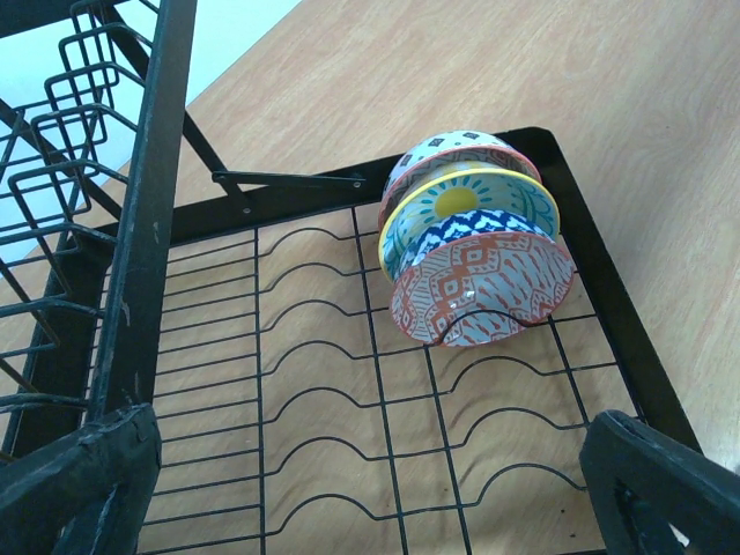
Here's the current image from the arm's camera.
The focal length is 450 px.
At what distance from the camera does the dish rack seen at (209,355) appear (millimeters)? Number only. 382
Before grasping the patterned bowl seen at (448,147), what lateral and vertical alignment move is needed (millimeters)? right: 47 / up: 20
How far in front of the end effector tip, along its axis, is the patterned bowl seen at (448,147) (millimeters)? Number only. 220
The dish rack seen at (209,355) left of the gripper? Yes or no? yes
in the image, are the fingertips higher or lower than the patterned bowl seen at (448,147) lower
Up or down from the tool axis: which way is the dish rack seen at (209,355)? down
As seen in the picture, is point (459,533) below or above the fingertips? below
